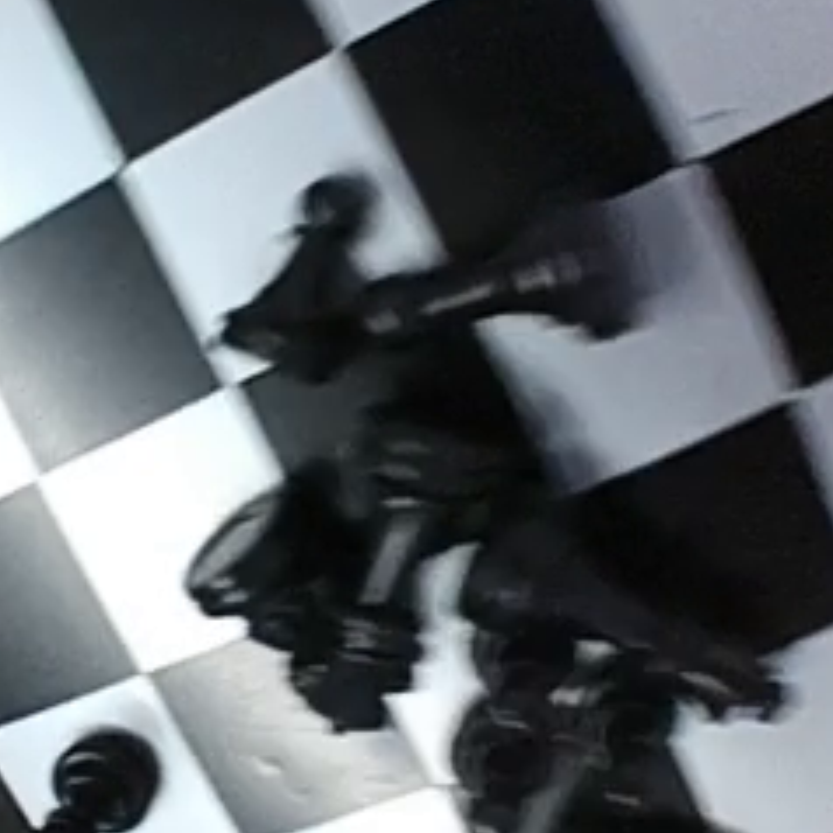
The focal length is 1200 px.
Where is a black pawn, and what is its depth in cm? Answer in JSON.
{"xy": [106, 775], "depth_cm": 16.6}
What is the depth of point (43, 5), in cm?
15.2
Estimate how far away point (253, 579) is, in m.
0.143
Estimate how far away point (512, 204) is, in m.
0.143
